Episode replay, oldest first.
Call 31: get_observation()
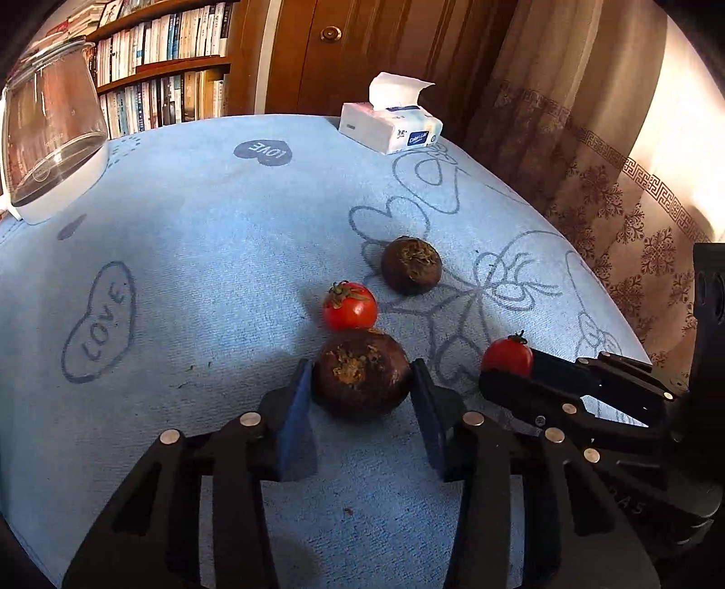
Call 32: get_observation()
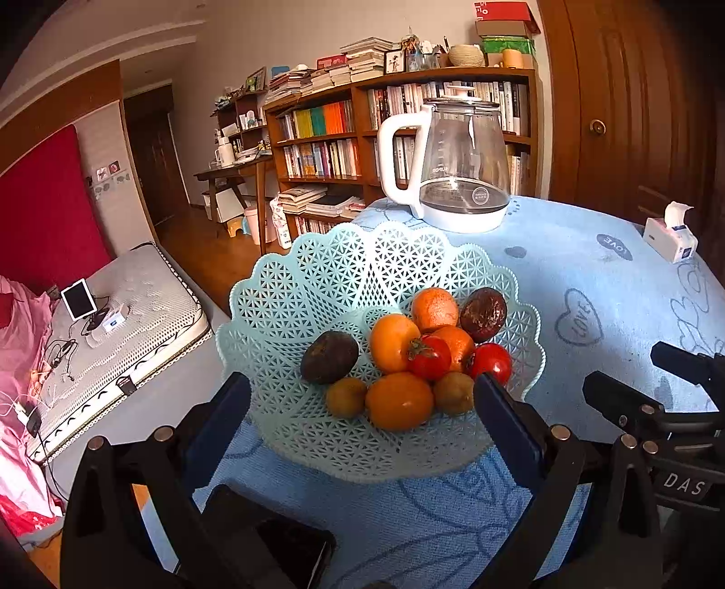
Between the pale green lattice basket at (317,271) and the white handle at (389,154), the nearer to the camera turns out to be the pale green lattice basket.
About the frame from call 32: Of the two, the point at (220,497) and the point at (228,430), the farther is the point at (220,497).
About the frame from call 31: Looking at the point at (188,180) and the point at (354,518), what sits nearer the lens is the point at (354,518).
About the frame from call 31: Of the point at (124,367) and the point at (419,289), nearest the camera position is the point at (124,367).
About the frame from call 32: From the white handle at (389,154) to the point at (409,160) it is 98 cm.
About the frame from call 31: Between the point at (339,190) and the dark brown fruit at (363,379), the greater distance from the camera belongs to the point at (339,190).
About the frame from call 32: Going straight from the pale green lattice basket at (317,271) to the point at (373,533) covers 21 cm.
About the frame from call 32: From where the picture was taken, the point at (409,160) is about 118 cm away.
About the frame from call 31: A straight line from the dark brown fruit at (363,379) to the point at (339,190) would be 18 cm long.
